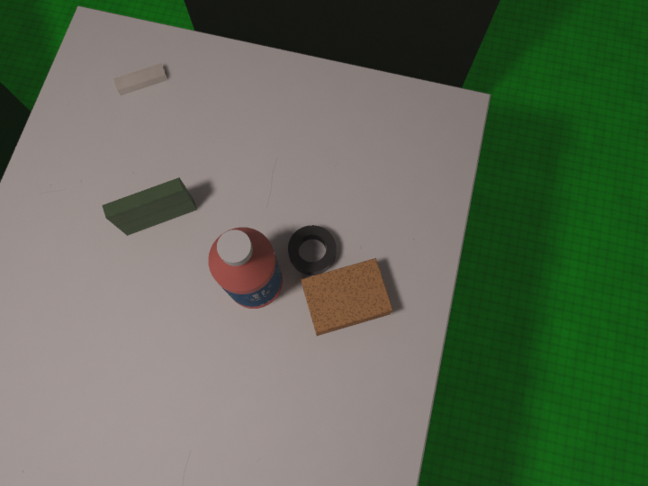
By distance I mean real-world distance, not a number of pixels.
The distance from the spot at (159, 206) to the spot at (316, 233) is 175 mm.
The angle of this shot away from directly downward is 16 degrees.
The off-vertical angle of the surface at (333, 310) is 90 degrees.
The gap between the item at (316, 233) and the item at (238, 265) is 15 mm.
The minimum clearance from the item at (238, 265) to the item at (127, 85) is 254 mm.
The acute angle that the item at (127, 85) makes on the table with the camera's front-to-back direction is 70 degrees.
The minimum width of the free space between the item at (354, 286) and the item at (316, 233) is 6 mm.
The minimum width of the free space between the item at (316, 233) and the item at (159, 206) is 118 mm.
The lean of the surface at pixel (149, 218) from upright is 0 degrees.
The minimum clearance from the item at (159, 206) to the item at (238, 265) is 79 mm.
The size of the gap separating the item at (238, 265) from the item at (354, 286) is 22 mm.
